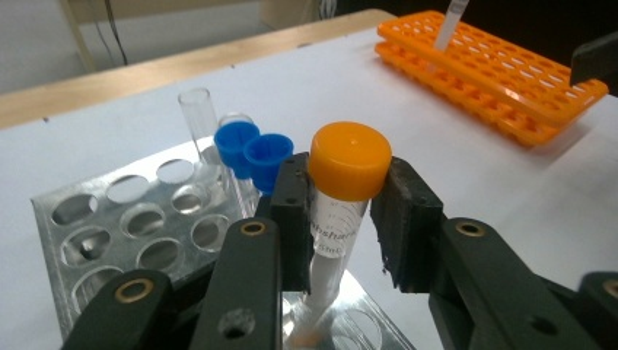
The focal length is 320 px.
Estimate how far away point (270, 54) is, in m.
0.465
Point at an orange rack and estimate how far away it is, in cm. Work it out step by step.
Pixel: (494, 78)
Opposite edges: (380, 34), (575, 119)
Apparent span = √((575 - 380)² + (119 - 34)²) = 213 px
Actual span ≈ 23.1 cm
Depth = focal length × actual span / apparent span = 320 × 23.1 / 213 = 34.7 cm
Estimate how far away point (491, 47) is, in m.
0.386
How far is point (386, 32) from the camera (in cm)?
39.8
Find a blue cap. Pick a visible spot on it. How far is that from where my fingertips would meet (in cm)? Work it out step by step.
Where the fingertips would meet: pixel (337, 193), depth ≈ 11.2 cm
Blue cap: pixel (268, 149), depth ≈ 10.7 cm
Forward = object depth - fingertip depth = 10.7 - 11.2 = -0.5 cm
Right of the fingertips ≈ -2.4 cm
Down from the fingertips ≈ -1.5 cm
Straight-line distance = √(forward² + right² + down²) = √((-0.5)² + (-2.4)² + (-1.5)²) = 2.9 cm
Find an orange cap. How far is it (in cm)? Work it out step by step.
Pixel: (350, 149)
Opposite edges: (311, 154), (387, 169)
Apparent span = √((387 - 311)² + (169 - 154)²) = 77 px
Actual span ≈ 2.2 cm
Depth = focal length × actual span / apparent span = 320 × 2.2 / 77 = 9.1 cm
